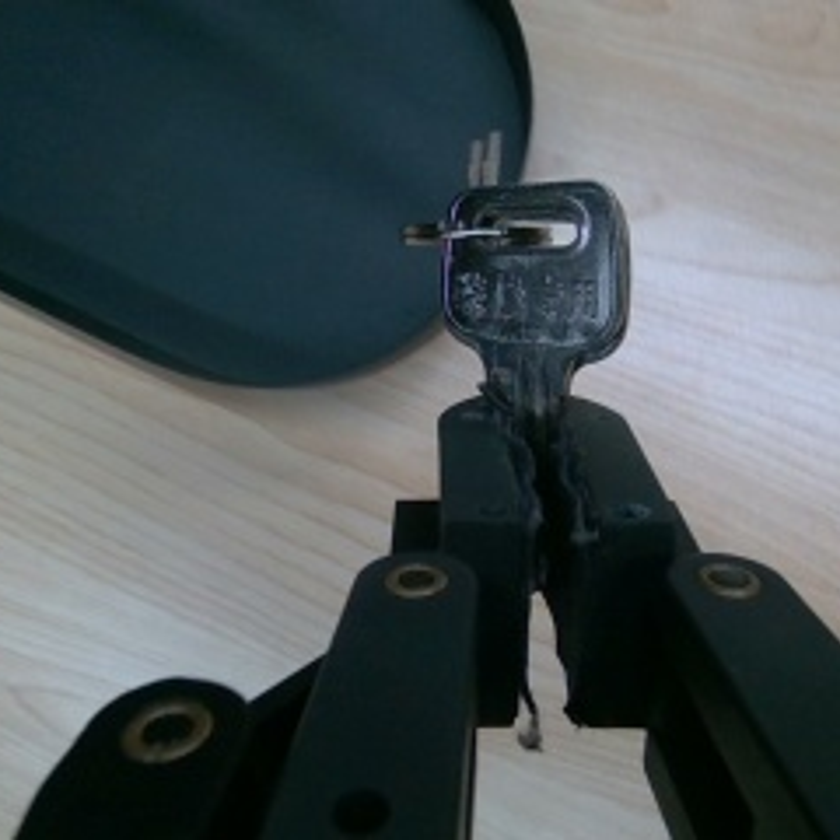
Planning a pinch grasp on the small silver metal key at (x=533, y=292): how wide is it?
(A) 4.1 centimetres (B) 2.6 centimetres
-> B
